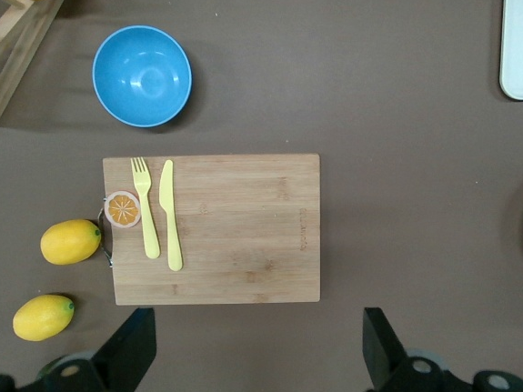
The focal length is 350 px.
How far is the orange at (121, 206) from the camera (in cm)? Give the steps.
Real size ≈ 5.7 cm
Opposite edges: (120, 191), (124, 227)
Size in the image = √((124 - 120)² + (227 - 191)²) = 36 px
Depth = focal length · real size / size in the image = 350 · 5.7 / 36 = 55.4 cm
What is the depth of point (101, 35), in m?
0.520
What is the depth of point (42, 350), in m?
0.587
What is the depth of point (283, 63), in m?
0.530
